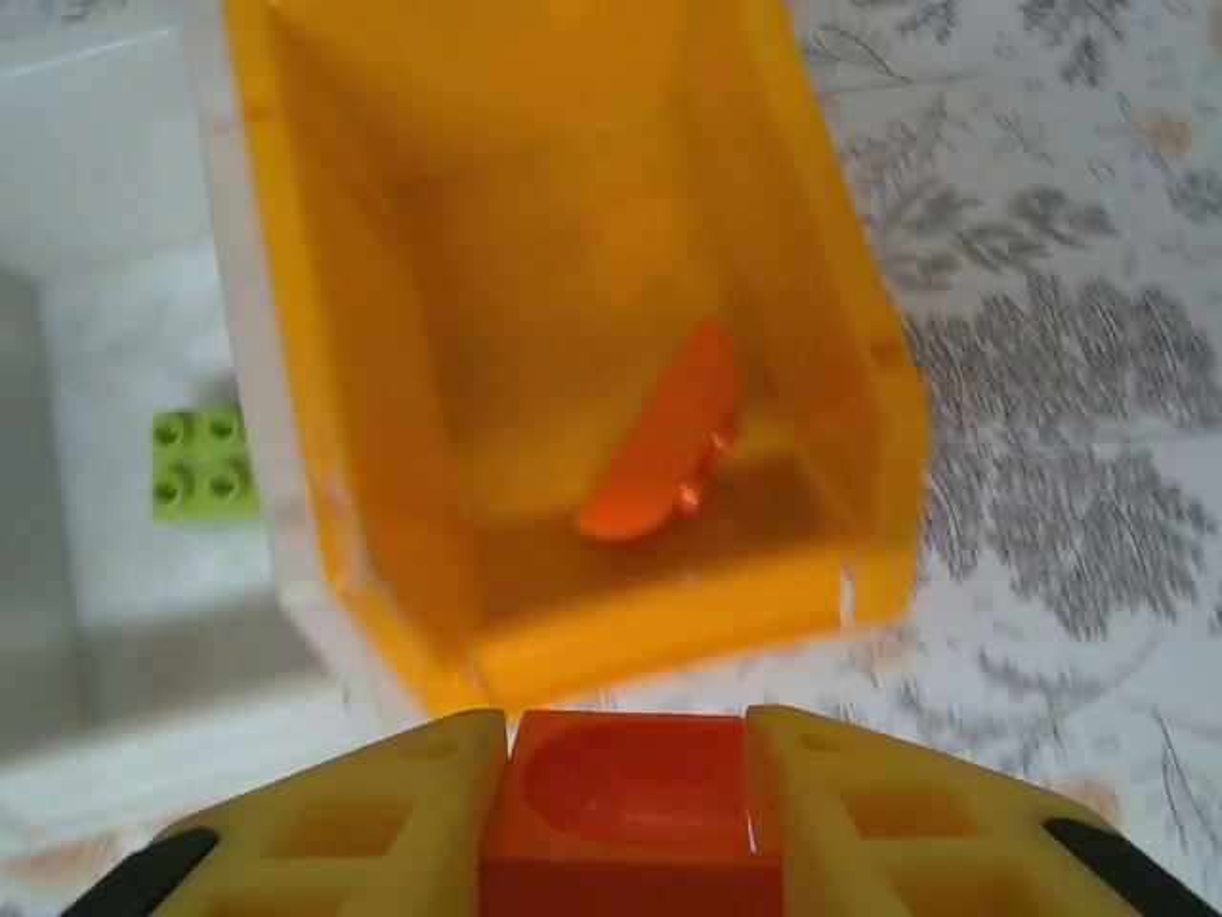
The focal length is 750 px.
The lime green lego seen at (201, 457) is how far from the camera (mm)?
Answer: about 206 millimetres
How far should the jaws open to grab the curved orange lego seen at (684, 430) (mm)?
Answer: about 21 millimetres
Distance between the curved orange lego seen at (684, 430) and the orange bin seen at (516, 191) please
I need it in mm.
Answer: about 103 millimetres
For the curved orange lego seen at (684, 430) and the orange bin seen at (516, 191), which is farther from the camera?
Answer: the orange bin
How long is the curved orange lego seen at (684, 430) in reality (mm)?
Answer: about 55 millimetres
